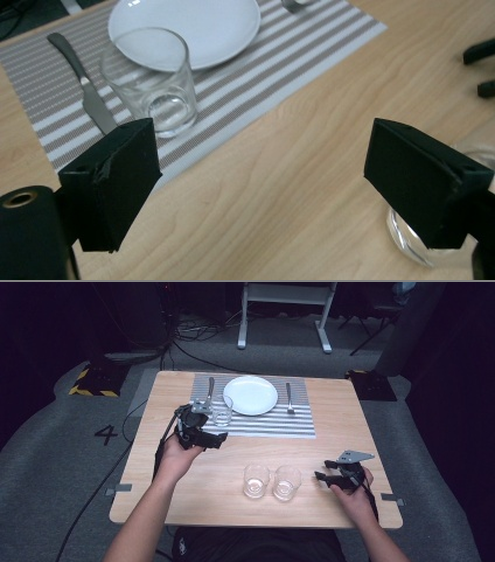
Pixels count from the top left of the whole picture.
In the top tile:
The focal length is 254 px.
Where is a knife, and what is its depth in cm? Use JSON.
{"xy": [95, 106], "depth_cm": 28.8}
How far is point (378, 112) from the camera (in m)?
0.30
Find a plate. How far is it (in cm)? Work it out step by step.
Pixel: (199, 27)
Opposite edges: (109, 35), (255, 35)
Size in the image = 255 - 109 = 146 px
Real size ≈ 18.9 cm
Depth = focal length · real size / size in the image = 254 · 18.9 / 146 = 32.9 cm
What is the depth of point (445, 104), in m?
0.30
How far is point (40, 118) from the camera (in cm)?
28.1
